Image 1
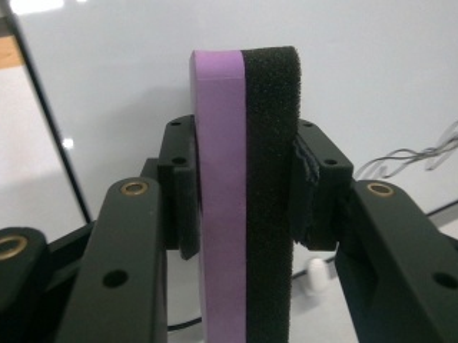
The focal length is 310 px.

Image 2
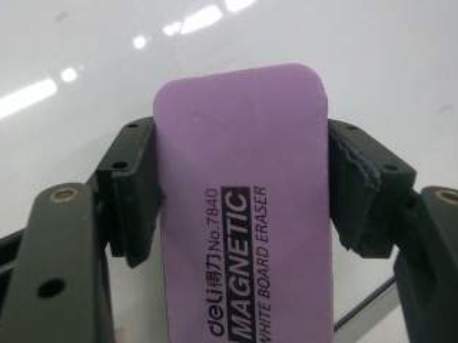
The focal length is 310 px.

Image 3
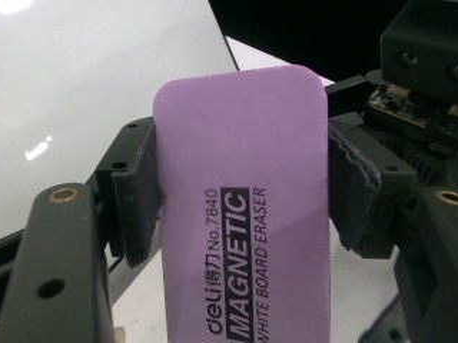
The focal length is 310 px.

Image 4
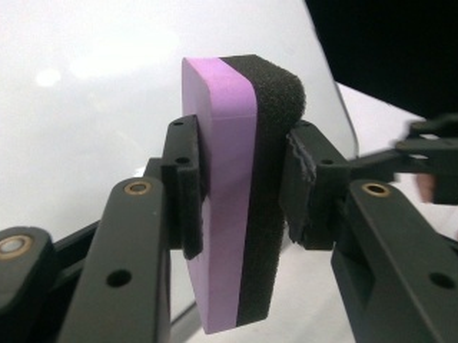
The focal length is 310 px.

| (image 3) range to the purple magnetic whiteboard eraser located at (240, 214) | 0.100 metres |
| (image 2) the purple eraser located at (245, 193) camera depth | 0.095 metres |
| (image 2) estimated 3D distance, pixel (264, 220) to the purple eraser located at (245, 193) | 0.010 metres |
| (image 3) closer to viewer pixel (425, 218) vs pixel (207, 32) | Pixel (425, 218) |
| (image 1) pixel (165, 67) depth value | 0.134 metres |
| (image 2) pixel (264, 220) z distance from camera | 0.094 metres |
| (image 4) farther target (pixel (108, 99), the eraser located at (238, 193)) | Pixel (108, 99) |
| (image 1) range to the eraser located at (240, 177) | 0.096 metres |
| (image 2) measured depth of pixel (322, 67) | 0.138 metres |
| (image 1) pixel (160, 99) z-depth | 0.137 metres |
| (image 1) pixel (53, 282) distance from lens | 0.061 metres |
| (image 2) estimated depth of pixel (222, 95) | 0.094 metres |
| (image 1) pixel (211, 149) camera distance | 0.093 metres |
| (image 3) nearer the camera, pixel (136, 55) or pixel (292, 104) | Pixel (292, 104) |
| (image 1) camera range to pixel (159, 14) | 0.129 metres |
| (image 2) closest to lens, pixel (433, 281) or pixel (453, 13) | Pixel (433, 281) |
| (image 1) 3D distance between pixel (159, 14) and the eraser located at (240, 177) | 0.082 metres |
